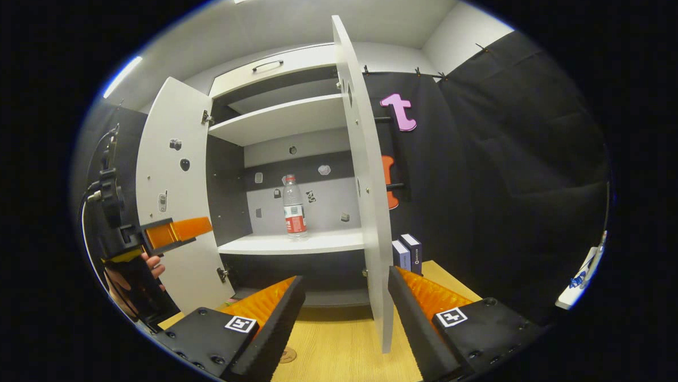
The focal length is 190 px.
How far into the scene is pixel (x=284, y=150), counting from the camera? Around 74.6 cm.
camera to pixel (x=228, y=314) distance pls Roughly 6.3 cm from the viewpoint.
what's the gap in depth from pixel (x=407, y=321) to pixel (x=210, y=214) Close to 41.6 cm.
Does pixel (x=198, y=106) appear closer to the camera than pixel (x=305, y=211) in this picture? (Y/N) Y
Pixel (x=410, y=230) — depth? That's 89.8 cm.
Could you work out the distance between pixel (x=198, y=106) and pixel (x=410, y=230)? Close to 112.8 cm.
Q: distance between pixel (x=305, y=211) and pixel (x=210, y=214)? Straight line: 38.2 cm.
